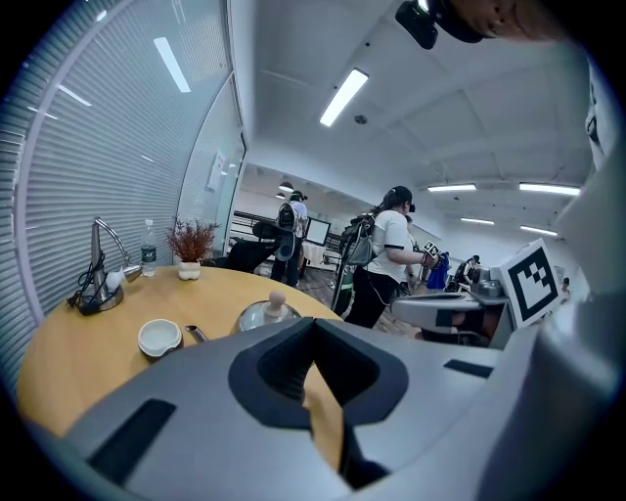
Prompt: Pixel [322, 279] further away than the kettle at [266, 314]?
Response: yes

Prompt: How do pixel [214, 143] and pixel [316, 198] compare, which is closer to the camera? Answer in a sentence.
Response: I'd say pixel [214, 143].

Prompt: What is the distance between the camera and pixel [404, 142]? Tell me briefly.
Response: About 2.74 metres.

Prompt: Is pixel [245, 155] more in the foreground than pixel [282, 317]?
Response: no

Prompt: Is pixel [279, 272] more distant from the camera than 1 metre?
Response: yes

Prompt: What distance separates pixel [214, 143] from the kettle at [266, 314]? Tell me briefly.
Response: Somewhere around 1.79 metres.

Prompt: Quick check: how far is pixel [282, 317] from pixel [279, 272]? Tell me briefly.
Response: About 2.20 metres, straight-line.

